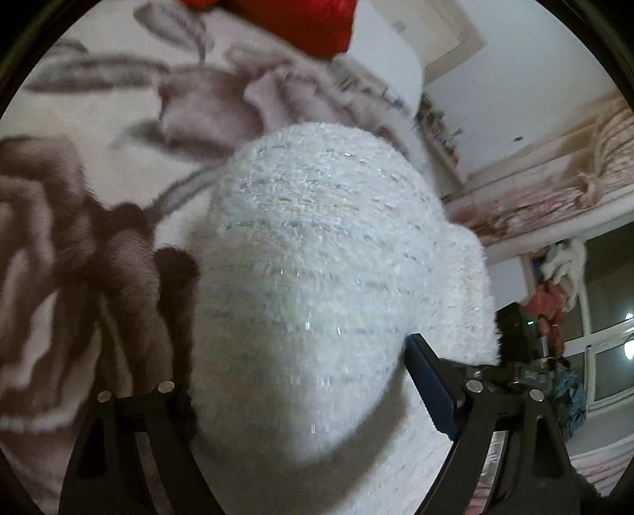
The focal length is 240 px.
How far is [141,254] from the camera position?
0.14 metres

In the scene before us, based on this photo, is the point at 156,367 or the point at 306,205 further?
the point at 156,367

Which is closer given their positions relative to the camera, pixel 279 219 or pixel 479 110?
pixel 279 219

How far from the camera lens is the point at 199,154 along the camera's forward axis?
0.20 m

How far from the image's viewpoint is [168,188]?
0.17 meters

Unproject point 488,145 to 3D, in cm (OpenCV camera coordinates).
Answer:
(120.6, -87.2, 125.6)

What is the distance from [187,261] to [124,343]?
8.1cm

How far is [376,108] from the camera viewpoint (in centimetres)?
58.4

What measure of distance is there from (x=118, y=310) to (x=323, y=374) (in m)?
0.14

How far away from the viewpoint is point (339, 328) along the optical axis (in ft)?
0.28

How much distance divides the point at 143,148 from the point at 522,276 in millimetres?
1625

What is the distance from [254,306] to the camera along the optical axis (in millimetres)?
82

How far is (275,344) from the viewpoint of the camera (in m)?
0.08

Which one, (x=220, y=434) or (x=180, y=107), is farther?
(x=180, y=107)

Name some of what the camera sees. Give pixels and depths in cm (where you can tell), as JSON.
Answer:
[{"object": "floral blanket", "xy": [80, 222]}, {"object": "fluffy white knitted garment", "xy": [317, 277], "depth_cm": 8.5}, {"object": "red garment", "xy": [309, 23]}, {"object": "window", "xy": [610, 336]}]

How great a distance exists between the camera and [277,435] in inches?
2.96

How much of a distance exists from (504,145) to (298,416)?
1977mm

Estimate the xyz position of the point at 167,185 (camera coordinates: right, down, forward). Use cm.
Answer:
(-13.0, -7.1, 17.0)
